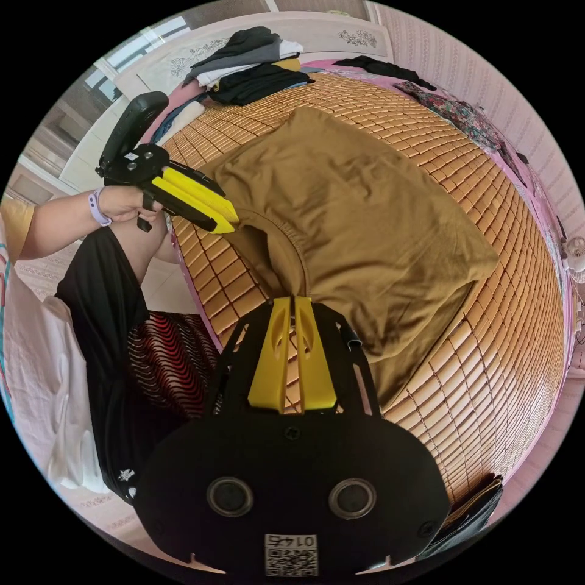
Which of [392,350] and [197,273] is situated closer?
[392,350]

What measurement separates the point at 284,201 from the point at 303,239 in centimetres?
7.3

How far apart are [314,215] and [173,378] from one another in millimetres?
445

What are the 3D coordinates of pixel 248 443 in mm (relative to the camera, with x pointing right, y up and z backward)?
(-14, -44, -40)

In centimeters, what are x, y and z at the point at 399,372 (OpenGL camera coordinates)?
(13.1, -9.3, -17.6)

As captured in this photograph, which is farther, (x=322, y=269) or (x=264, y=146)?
(x=264, y=146)

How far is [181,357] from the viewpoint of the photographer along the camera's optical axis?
381 mm

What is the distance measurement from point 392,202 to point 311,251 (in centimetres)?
15.1

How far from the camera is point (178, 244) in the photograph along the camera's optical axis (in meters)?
0.27

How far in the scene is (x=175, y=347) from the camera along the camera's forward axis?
38.7 cm

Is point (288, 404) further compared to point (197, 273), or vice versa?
point (197, 273)

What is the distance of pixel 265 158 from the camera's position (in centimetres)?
25.2

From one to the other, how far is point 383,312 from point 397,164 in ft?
0.89

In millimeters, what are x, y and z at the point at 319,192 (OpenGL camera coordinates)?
(38, 154, -223)

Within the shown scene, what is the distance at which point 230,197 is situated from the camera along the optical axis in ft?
0.81

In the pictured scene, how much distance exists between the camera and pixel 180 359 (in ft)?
1.23

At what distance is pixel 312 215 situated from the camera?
0.22 meters

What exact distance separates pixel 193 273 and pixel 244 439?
0.26 metres

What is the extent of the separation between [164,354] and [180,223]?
12.23 inches

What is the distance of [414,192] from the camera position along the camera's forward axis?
0.676 feet

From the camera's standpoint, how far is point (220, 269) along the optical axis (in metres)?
0.23
